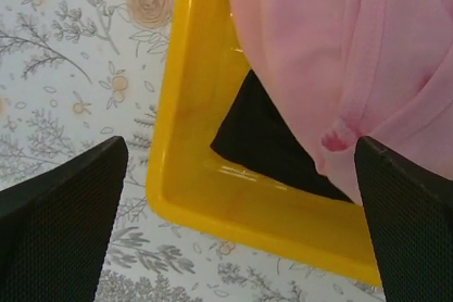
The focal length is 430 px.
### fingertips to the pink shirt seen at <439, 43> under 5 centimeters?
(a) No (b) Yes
a

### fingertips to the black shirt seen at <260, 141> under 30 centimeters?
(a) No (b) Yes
b

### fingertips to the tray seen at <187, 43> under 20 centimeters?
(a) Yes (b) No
a

